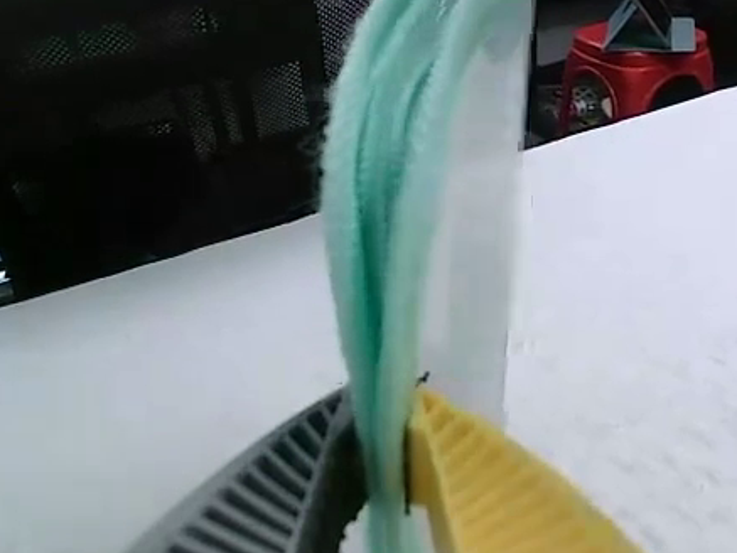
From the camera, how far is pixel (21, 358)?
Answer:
0.449 meters
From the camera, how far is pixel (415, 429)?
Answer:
0.121 meters
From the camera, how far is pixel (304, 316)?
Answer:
0.446 meters
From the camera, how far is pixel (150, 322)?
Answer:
0.461 meters
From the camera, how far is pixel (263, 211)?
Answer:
0.664 meters
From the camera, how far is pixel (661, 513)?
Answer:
0.304 meters
